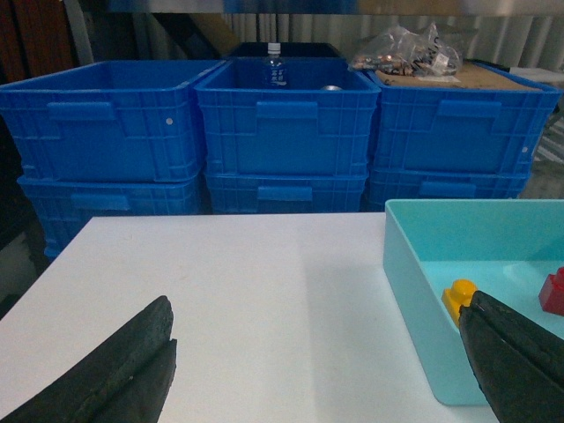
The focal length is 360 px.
What's the distance from the claw tips to the box seen at (415,299) in cm? A rough figure will do. Digits only.
Answer:
30
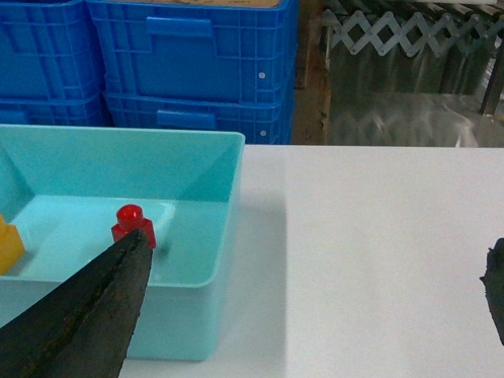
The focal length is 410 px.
What's the distance from the claw tips to the blue box seen at (188,313) in cm? A rough figure will do. Digits only.
Answer:
23
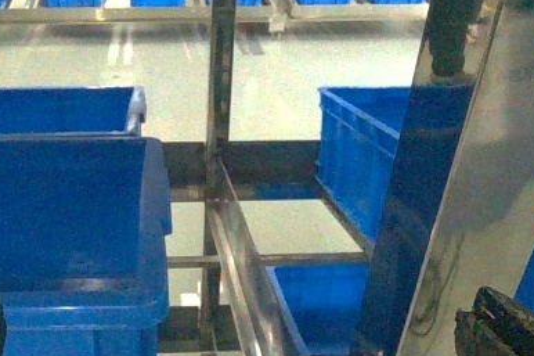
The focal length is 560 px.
What's the distance from the claw tips to the post seen at (468,205) in cm? A rough figure will do. Digits only.
Answer:
11
